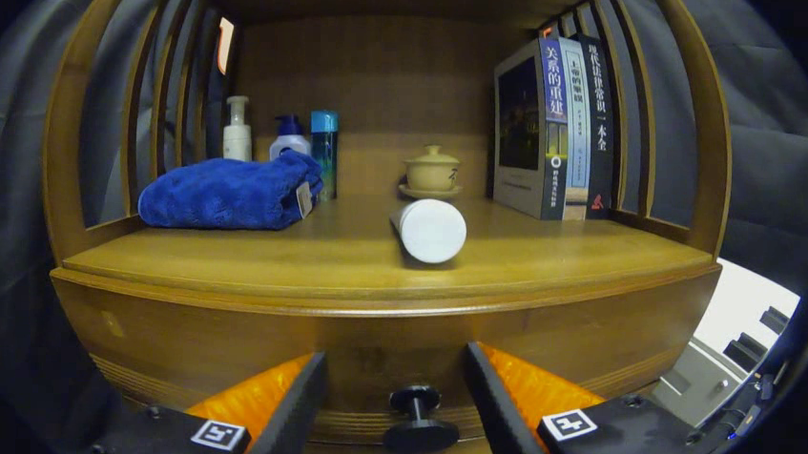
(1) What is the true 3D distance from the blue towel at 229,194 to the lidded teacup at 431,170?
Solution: around 27.3 cm
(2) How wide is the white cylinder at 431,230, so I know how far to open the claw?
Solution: around 4.1 cm
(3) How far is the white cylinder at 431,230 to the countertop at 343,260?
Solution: around 6.2 cm
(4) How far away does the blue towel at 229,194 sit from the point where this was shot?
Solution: around 27.3 cm
